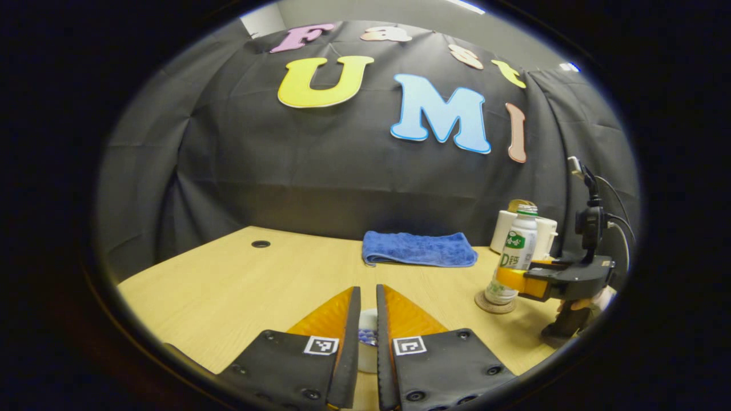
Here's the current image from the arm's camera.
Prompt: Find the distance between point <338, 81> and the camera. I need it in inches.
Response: Approximately 20 inches.

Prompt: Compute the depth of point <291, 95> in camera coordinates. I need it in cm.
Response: Approximately 50 centimeters.

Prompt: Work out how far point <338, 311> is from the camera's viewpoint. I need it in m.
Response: Approximately 0.10 meters.

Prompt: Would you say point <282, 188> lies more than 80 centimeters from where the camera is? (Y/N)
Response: N.

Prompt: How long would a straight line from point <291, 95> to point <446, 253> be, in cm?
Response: Approximately 79 centimeters.

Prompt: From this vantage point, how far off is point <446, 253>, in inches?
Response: Approximately 18 inches.

